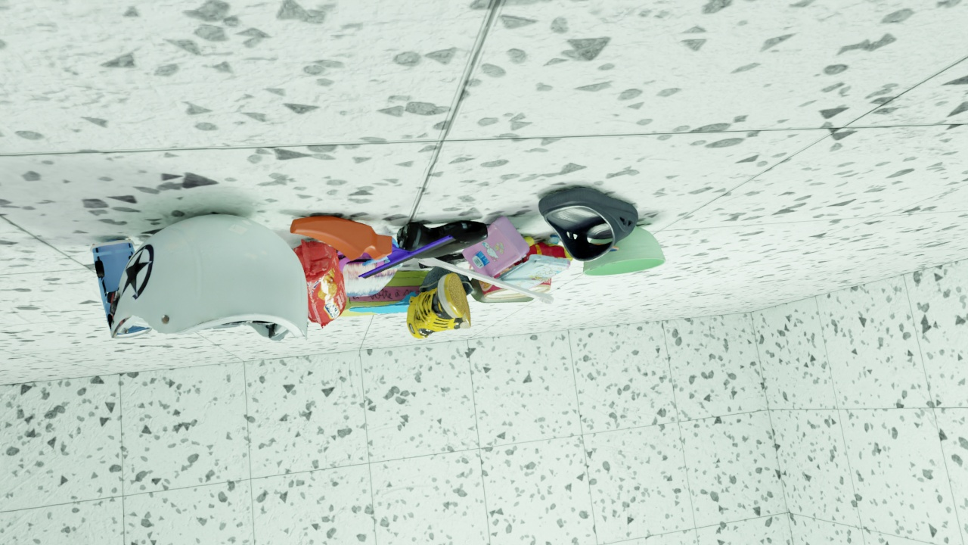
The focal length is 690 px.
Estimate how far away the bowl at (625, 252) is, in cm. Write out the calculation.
Edge pixels: (586, 274), (649, 231)
Actual size across the line of sight: about 13.8 cm
Size in the image = sqrt((649 - 586)^2 + (274 - 231)^2) = 76 px
Depth = focal length * actual size / size in the image = 690 * 13.8 / 76 = 125.3 cm
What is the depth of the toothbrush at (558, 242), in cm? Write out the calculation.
Edge pixels: (546, 240), (617, 247)
Actual size across the line of sight: about 12.4 cm
Size in the image = sqrt((617 - 546)^2 + (247 - 240)^2) = 71 px
Depth = focal length * actual size / size in the image = 690 * 12.4 / 71 = 120.5 cm
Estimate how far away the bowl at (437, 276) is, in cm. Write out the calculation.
Edge pixels: (419, 286), (472, 288)
Actual size across the line of sight: about 10.7 cm
Size in the image = sqrt((472 - 419)^2 + (288 - 286)^2) = 53 px
Depth = focal length * actual size / size in the image = 690 * 10.7 / 53 = 139.3 cm
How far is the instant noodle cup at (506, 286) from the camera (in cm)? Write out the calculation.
Edge pixels: (468, 275), (552, 302)
Actual size across the line of sight: about 18.0 cm
Size in the image = sqrt((552 - 468)^2 + (302 - 275)^2) = 88 px
Depth = focal length * actual size / size in the image = 690 * 18.0 / 88 = 141.1 cm
